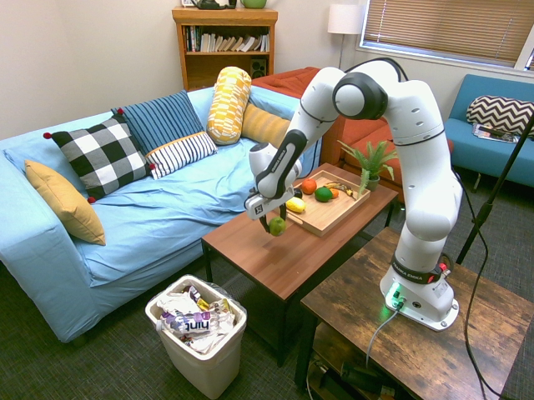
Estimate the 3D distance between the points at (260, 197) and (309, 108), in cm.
40.0
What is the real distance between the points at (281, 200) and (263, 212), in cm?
8.7
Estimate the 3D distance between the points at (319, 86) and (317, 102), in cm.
3.9
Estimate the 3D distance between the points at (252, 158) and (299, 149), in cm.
22.2
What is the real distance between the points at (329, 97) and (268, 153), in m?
0.31
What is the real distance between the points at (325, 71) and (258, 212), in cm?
54.0
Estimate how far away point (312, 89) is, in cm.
85.8
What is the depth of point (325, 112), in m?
0.86
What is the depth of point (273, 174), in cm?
98.6
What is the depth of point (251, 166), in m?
1.11
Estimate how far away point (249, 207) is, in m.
1.16
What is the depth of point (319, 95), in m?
0.84
